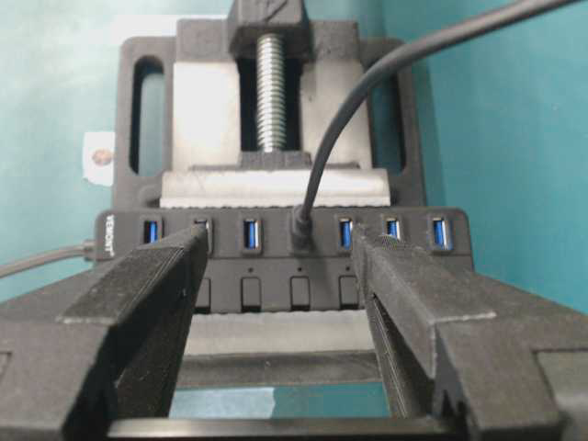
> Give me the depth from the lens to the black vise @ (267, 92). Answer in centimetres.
28.7 centimeters.
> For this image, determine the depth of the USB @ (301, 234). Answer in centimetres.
23.9 centimeters.
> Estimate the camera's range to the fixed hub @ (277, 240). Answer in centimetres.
25.5 centimeters.
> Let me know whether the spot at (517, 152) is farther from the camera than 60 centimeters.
No.
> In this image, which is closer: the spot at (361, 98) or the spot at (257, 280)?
The spot at (361, 98).
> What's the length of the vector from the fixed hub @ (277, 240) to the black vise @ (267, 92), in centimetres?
7.7 centimeters.
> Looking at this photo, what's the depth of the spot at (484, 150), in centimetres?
33.6 centimeters.
